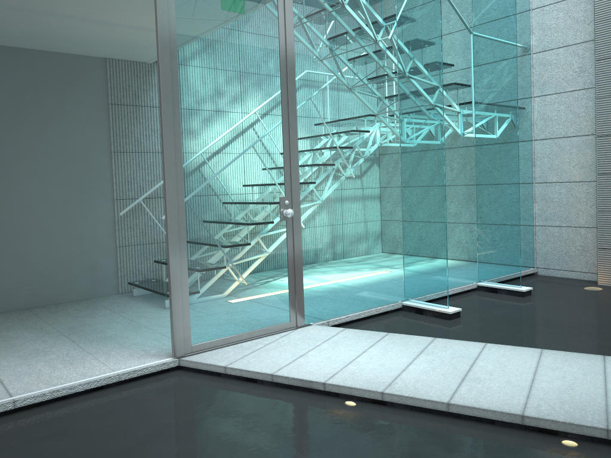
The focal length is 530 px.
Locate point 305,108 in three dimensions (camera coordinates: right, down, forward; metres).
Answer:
(0.00, -0.63, 3.25)

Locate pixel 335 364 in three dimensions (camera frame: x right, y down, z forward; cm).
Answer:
(14, 74, 255)

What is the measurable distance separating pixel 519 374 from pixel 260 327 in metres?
1.41

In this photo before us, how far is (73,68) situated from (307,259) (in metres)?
2.58

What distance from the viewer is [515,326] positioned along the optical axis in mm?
3297

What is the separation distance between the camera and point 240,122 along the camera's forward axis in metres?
2.97

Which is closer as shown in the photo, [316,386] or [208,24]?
[316,386]

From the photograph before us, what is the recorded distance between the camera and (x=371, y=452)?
71.7 inches

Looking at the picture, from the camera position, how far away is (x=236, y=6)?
116 inches

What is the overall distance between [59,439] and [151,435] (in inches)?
13.6

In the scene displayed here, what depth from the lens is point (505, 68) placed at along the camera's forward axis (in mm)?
4149

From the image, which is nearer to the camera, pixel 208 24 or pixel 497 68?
pixel 208 24

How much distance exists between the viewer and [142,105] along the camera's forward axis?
4.63m

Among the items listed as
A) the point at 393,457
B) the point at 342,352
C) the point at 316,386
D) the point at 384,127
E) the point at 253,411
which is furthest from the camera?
the point at 384,127

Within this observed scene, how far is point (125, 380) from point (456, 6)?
3610 millimetres

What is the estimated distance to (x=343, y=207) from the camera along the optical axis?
11.4ft

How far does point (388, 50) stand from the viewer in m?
3.72

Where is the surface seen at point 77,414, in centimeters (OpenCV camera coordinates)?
(-96, 86, 222)

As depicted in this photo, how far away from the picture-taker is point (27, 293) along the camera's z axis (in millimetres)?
4088

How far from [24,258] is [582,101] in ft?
15.8

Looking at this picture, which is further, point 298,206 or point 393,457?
point 298,206

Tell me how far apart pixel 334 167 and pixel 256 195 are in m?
0.62

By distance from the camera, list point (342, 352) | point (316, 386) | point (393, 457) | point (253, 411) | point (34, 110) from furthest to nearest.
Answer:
point (34, 110)
point (342, 352)
point (316, 386)
point (253, 411)
point (393, 457)
